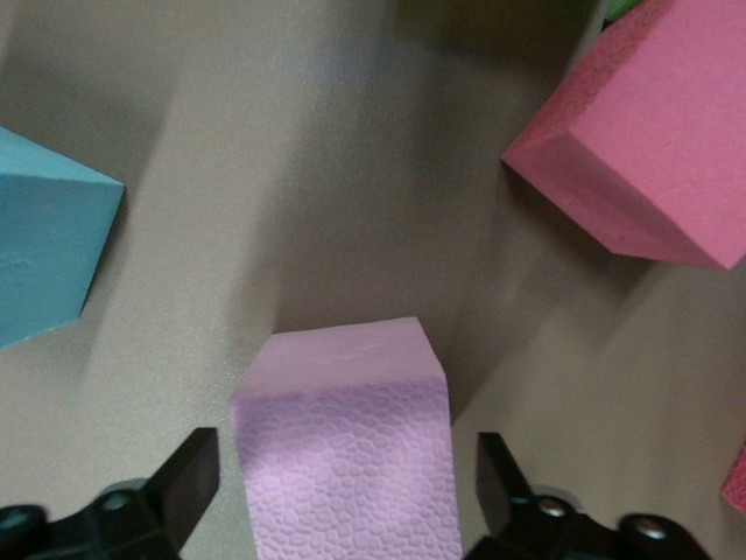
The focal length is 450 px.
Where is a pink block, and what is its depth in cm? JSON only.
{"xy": [340, 414], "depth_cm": 12.1}
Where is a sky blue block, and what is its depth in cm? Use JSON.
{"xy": [58, 204], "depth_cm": 13.9}
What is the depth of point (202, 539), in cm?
19.8
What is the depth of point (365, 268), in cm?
17.8
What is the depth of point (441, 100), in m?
0.168
